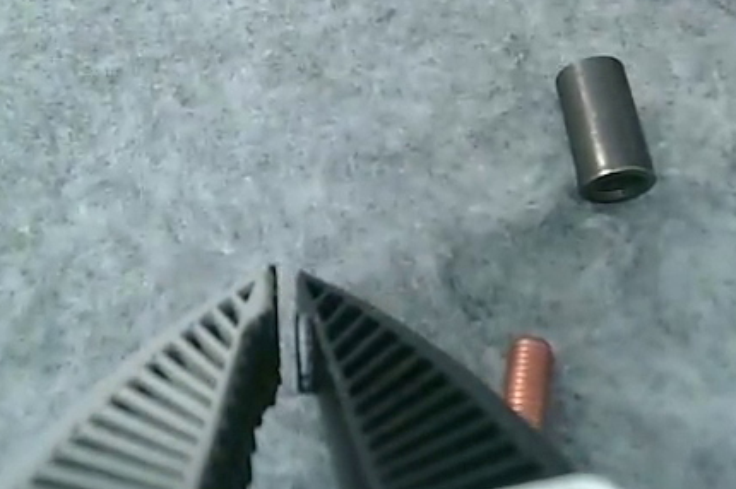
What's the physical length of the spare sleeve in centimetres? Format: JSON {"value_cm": 3.5}
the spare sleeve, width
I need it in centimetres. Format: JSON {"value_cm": 1.5}
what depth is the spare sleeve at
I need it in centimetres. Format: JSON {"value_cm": 17.4}
